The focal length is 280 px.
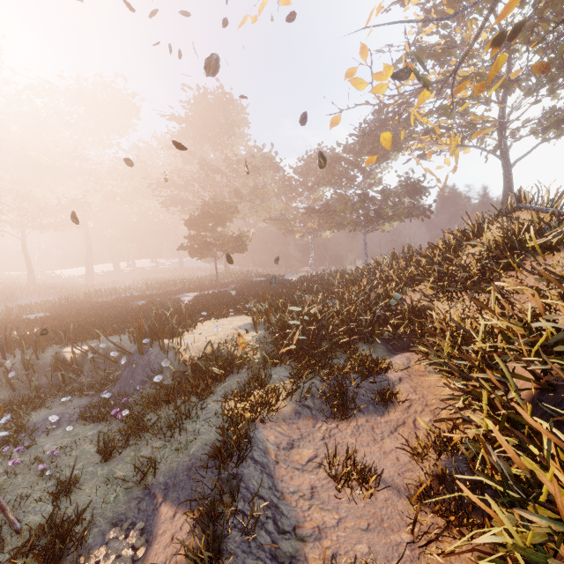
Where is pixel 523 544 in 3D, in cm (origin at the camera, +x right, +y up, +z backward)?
(237, -257, -277)

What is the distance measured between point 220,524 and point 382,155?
37.8 m

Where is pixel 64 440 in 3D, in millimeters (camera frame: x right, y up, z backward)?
(-5254, -3826, -6820)

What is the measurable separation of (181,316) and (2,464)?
307 inches

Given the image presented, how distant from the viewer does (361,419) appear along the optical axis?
22.0ft

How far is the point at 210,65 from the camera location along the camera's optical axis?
480cm

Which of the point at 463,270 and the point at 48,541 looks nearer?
the point at 48,541

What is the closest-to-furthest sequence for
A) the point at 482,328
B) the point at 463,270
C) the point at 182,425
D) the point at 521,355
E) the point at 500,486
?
1. the point at 500,486
2. the point at 521,355
3. the point at 482,328
4. the point at 182,425
5. the point at 463,270

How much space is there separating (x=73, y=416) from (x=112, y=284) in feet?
156

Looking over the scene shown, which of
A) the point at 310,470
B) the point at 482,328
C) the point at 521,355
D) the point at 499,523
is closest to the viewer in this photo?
the point at 499,523

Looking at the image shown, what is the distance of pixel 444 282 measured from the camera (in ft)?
35.7

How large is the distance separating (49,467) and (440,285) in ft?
40.1

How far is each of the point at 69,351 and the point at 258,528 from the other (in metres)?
10.6

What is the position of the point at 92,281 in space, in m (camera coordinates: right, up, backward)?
(-35.44, 0.08, -52.88)

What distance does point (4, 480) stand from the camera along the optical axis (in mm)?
5625

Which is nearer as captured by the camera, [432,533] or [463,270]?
[432,533]

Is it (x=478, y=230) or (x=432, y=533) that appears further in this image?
(x=478, y=230)

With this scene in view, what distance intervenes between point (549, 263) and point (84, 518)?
461 inches

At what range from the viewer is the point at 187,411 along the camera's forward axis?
7.03m

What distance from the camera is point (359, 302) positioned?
11.6 meters

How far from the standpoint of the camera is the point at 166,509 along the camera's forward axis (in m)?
4.63

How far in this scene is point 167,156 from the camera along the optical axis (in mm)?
63688

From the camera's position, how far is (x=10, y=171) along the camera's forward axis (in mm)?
40406
